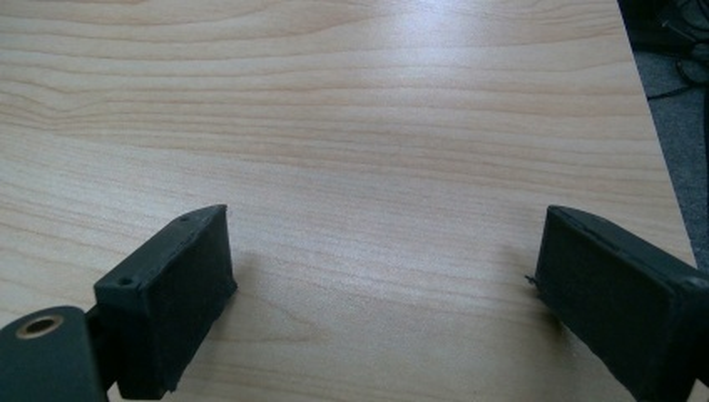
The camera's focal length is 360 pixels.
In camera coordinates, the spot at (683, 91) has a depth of 1190 millimeters.
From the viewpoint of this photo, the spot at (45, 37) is 149 millimeters away.
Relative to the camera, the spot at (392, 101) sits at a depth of 133 millimeters.
